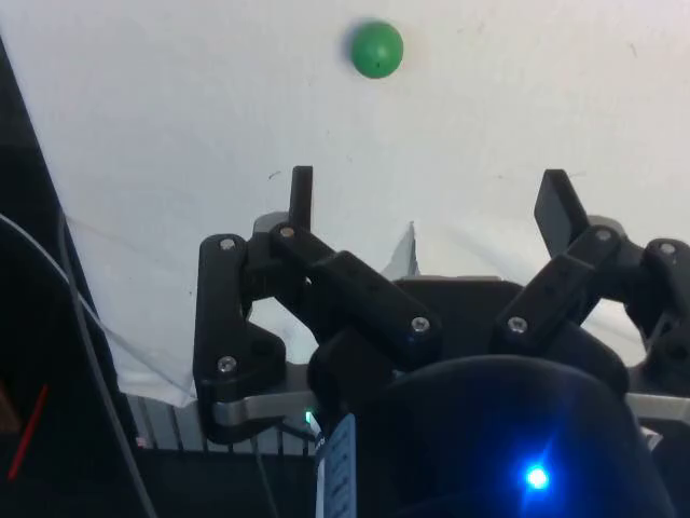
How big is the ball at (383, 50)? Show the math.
True size ≈ 4.0 cm
Opposite edges: (352, 50), (402, 50)
Size in the image = 402 - 352 = 50 px
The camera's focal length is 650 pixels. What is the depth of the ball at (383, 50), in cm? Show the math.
Distance = focal length × true size / size in the image = 650 × 4.0 / 50 = 52.0 cm
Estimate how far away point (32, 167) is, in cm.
77.9
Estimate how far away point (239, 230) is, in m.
0.712
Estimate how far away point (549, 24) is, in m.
0.535
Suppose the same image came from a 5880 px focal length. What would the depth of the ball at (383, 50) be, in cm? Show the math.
Distance = focal length × true size / size in the image = 5880 × 4.0 / 50 = 470.4 cm
